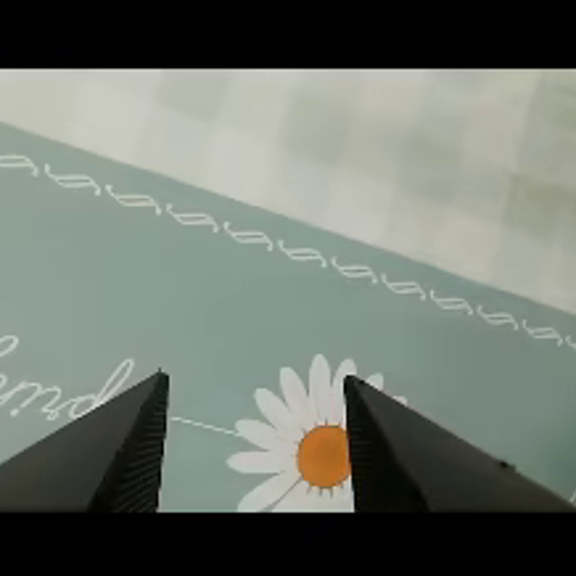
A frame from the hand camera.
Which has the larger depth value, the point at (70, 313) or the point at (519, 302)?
the point at (519, 302)

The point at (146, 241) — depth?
roughly 35.8 cm

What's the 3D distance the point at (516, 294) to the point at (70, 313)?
roughly 27.8 cm

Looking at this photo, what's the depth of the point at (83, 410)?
roughly 34.5 cm

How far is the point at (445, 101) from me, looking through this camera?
roughly 40.9 cm

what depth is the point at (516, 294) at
roughly 41.8 cm

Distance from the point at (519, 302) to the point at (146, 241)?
roughly 24.1 cm

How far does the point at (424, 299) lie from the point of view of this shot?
roughly 40.1 cm

